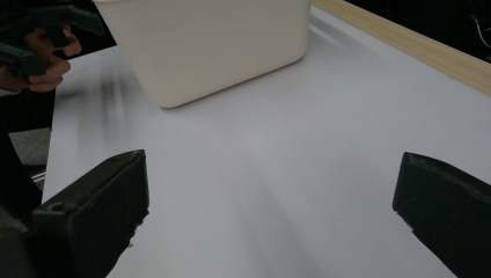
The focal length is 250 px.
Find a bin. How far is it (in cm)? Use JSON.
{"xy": [214, 39], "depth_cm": 29.7}
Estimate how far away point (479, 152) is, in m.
0.24
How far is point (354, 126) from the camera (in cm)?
28.2
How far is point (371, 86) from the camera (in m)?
0.32
